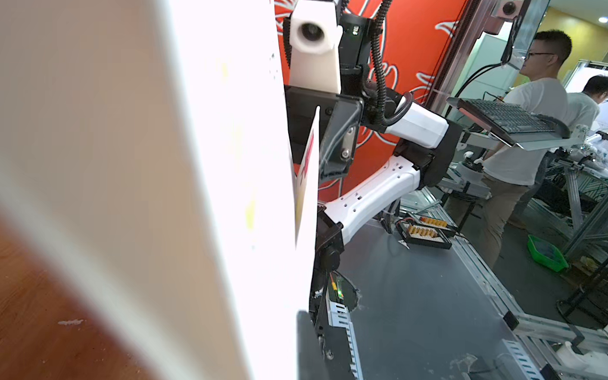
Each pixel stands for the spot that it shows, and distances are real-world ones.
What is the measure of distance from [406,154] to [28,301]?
24.67 inches

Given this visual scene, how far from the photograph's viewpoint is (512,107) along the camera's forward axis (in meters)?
0.75

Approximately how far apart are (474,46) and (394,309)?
57.9 cm

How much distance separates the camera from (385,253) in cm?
75.3

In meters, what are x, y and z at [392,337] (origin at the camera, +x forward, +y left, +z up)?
(0.554, -0.158, -0.245)

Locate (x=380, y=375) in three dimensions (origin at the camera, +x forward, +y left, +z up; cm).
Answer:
(48.7, -11.7, -26.9)

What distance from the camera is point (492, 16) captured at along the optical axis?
2.053ft

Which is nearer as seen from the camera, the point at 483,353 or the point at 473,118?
the point at 483,353

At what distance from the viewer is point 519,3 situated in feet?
1.94

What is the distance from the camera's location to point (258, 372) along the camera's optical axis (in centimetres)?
7.3

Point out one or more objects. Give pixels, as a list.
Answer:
- bag [208,135]

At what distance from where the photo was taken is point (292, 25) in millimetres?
233

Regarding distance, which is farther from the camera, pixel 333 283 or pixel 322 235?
pixel 333 283

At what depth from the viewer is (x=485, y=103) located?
69.0cm

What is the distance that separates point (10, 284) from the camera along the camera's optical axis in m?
0.41

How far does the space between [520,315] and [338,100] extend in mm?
686

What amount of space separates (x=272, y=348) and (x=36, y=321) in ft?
1.56

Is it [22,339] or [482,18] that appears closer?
[22,339]
